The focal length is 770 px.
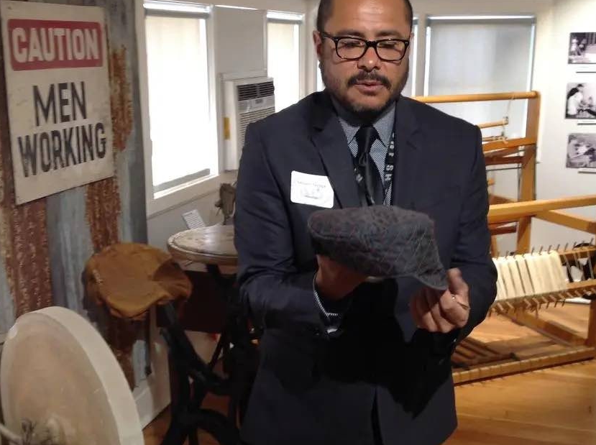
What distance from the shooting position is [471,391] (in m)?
3.43

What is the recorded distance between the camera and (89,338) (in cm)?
151

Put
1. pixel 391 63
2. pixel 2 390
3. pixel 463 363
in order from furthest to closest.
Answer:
pixel 463 363 > pixel 2 390 > pixel 391 63

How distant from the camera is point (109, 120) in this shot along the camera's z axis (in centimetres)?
276

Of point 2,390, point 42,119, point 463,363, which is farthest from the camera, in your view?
point 463,363

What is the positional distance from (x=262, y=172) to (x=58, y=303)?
1541 mm

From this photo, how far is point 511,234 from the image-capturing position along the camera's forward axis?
4.83 meters

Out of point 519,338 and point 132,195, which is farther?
point 519,338

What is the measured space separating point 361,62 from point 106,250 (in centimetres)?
171

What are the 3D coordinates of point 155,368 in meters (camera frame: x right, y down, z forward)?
(-0.59, 0.61, 3.20)

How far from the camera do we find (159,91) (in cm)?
340

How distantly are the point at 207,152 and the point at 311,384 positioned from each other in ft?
8.54

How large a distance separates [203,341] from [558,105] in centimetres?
249

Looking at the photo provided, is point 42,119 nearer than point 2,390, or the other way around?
point 2,390

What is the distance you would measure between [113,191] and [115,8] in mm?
649

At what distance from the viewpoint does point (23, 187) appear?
2.31 meters

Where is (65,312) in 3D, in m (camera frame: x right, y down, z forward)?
(-0.47, 0.18, 1.58)

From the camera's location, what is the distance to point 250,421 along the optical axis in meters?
1.38

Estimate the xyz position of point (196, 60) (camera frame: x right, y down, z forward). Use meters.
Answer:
(-0.47, -0.75, 3.62)

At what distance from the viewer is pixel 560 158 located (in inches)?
178

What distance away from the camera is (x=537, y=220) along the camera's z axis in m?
4.68

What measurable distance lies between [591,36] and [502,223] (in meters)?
1.35

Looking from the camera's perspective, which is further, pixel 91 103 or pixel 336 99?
pixel 91 103
